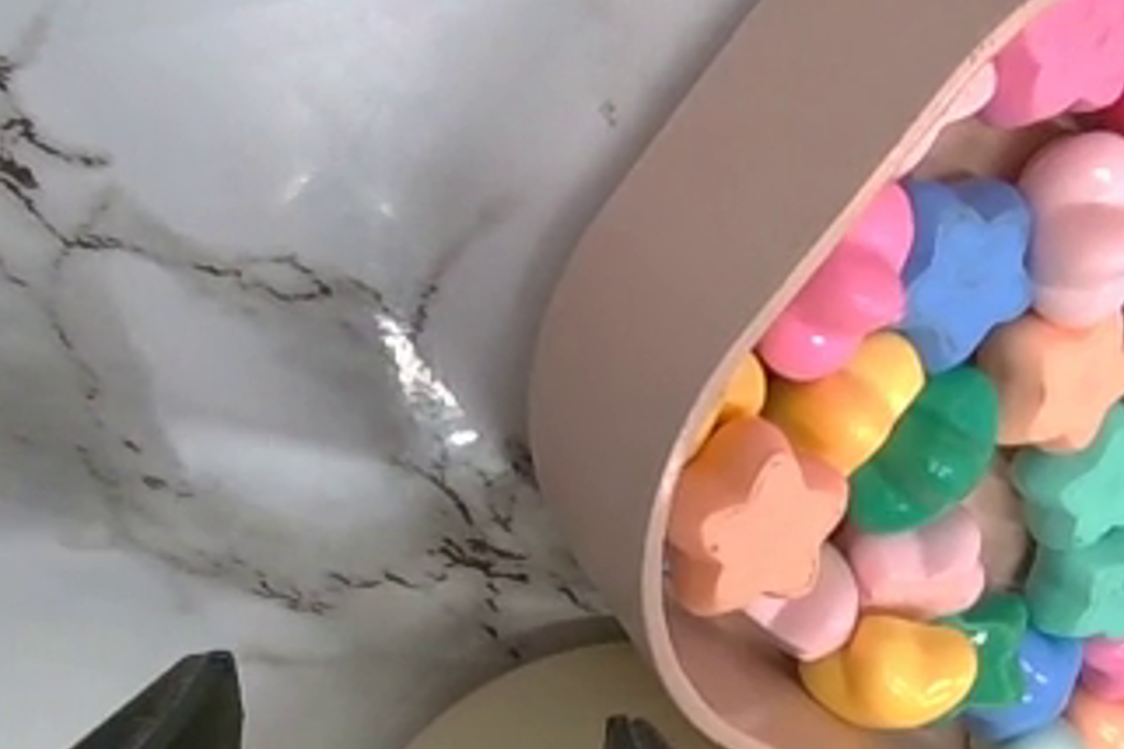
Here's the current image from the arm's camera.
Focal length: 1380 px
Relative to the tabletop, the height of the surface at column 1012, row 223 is 1.9cm.
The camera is 14.6cm above the tabletop.
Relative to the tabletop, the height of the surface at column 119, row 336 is 0.0cm.
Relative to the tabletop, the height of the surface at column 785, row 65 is 2.0cm.
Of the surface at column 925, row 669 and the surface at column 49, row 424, the surface at column 49, row 424 is lower.
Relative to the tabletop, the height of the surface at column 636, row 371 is 3.1cm.
